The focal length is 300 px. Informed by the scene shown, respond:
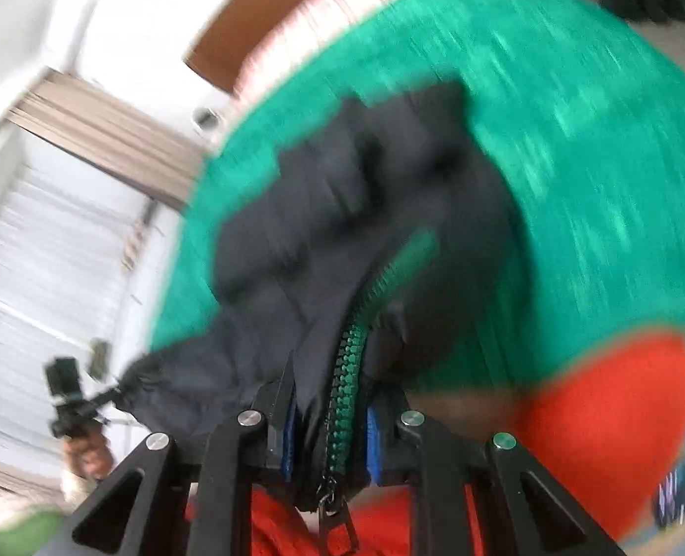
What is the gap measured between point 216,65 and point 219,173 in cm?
128.5

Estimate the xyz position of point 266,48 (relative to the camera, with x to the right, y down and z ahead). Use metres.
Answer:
(-0.456, -1.456, 1.468)

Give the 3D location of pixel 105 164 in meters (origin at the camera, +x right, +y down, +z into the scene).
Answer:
(-1.916, -0.944, 1.784)

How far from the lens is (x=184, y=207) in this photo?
238.8 cm

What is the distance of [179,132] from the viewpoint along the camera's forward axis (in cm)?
234.2

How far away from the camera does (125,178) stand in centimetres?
195.6

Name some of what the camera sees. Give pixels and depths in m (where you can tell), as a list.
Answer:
- green zipper [349, 362]
- green bedspread [572, 140]: 0.222 m
- wooden headboard [256, 26]: 1.403 m

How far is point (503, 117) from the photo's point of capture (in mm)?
292

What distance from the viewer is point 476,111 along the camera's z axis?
1.066 feet

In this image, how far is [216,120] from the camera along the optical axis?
85.40 inches

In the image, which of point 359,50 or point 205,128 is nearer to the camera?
point 359,50

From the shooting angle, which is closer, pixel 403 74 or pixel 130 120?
pixel 403 74

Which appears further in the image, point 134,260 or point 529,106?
point 134,260

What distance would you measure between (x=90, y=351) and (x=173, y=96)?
2.226m

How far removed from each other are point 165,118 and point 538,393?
10.073 ft

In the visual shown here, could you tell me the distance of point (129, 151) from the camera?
195.7 cm

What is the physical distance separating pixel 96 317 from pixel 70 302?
10.57 inches

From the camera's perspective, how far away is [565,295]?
0.643ft
